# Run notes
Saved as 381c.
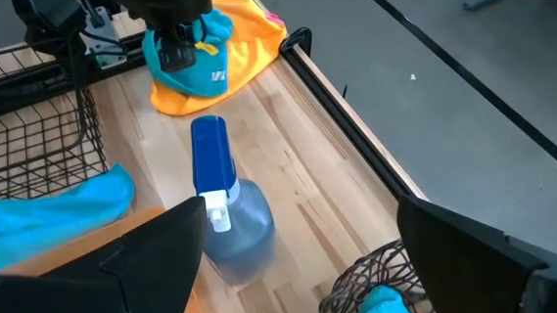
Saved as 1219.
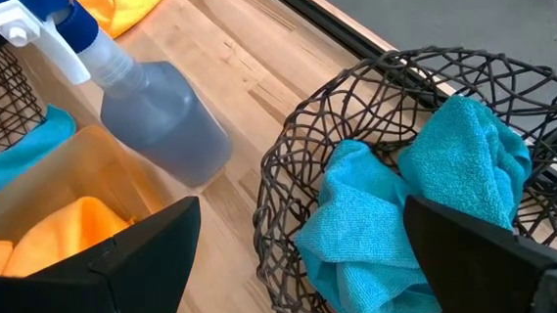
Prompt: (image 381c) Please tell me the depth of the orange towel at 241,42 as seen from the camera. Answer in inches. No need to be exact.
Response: Roughly 26 inches from the viewpoint.

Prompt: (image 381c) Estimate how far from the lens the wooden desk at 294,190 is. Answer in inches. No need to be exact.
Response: 20 inches, roughly.

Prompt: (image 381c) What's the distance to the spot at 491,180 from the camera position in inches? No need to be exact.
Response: Depth: 60 inches.

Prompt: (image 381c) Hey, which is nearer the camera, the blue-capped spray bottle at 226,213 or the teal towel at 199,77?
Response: The blue-capped spray bottle, it seems.

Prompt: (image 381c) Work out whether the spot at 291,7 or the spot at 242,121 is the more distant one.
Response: My answer is the spot at 291,7.

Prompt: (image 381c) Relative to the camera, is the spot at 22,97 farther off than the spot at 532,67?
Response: No.

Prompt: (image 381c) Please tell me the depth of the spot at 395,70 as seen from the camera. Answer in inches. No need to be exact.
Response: 74 inches, roughly.

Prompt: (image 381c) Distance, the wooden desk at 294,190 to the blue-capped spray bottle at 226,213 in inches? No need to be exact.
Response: Somewhere around 12 inches.

